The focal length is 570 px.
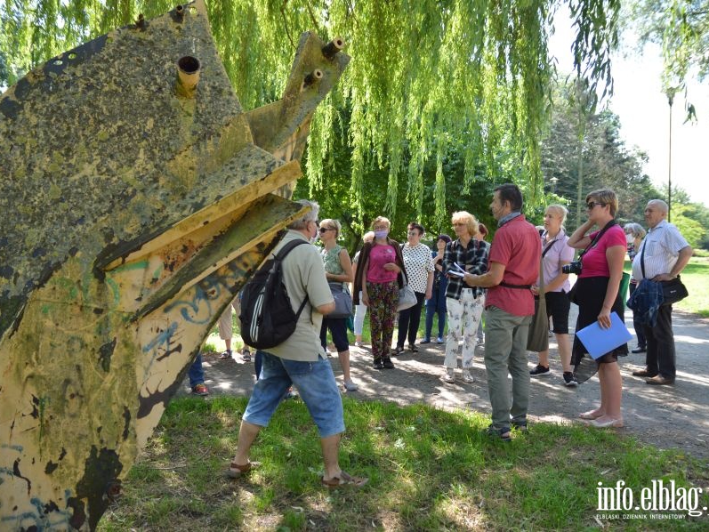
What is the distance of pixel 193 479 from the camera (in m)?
3.99

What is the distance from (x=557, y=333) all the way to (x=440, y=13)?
13.5 ft

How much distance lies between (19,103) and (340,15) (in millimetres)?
4054

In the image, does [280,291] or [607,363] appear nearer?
[280,291]

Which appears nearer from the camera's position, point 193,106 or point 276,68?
point 193,106

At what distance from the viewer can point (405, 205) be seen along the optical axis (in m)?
17.9

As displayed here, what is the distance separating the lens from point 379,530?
3397 millimetres

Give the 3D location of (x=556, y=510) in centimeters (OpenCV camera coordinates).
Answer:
(127, 154, 360)

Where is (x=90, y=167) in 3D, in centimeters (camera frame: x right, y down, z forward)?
(-94, -35, 199)

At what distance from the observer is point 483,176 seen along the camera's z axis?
53.1 ft

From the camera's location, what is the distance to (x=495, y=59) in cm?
507

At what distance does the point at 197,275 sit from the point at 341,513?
2.23 m

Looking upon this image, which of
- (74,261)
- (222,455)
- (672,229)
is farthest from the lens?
(672,229)

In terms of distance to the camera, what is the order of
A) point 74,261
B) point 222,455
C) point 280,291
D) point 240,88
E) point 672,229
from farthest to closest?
1. point 672,229
2. point 240,88
3. point 222,455
4. point 280,291
5. point 74,261

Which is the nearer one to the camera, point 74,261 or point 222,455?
point 74,261

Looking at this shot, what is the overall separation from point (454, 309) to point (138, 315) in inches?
214

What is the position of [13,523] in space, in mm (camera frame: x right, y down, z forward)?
(-1146, 866, 1869)

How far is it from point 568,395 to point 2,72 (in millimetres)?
6713

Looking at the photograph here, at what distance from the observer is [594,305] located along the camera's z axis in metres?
5.16

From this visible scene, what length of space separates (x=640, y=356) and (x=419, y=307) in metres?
3.42

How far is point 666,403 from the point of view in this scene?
19.8 feet

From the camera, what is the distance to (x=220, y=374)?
7.06 metres

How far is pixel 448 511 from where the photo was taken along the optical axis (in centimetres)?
360
